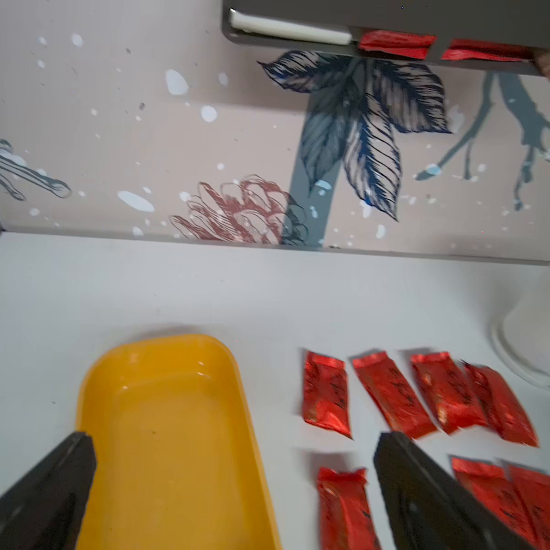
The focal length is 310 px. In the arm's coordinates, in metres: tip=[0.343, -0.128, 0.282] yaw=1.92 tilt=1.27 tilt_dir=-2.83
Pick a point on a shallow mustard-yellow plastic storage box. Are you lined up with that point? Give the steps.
Shallow mustard-yellow plastic storage box: at (173, 409)
Spot straight below the gripper: below the picture
Error right in the picture ≈ -0.048 m
Error up in the picture ≈ 0.122 m
Picture right, in the arm's axes = (cos(yaw), sin(yaw)) = (cos(1.92), sin(1.92)) = (-0.342, 0.940)
Picture up, in the arm's axes = (-sin(yaw), cos(yaw)) = (-0.940, -0.342)
Move = error right · picture right + error up · picture up = -0.048 · (-0.342, 0.940) + 0.122 · (-0.940, -0.342) = (-0.098, -0.087) m
Goal = tip + move = (0.343, -0.128) + (-0.098, -0.087) = (0.245, -0.215) m
Distance to move = √((-0.098)² + (-0.087)²) = 0.131 m
Lined up (within 0.02 m)? 0.131 ≥ 0.02, so no
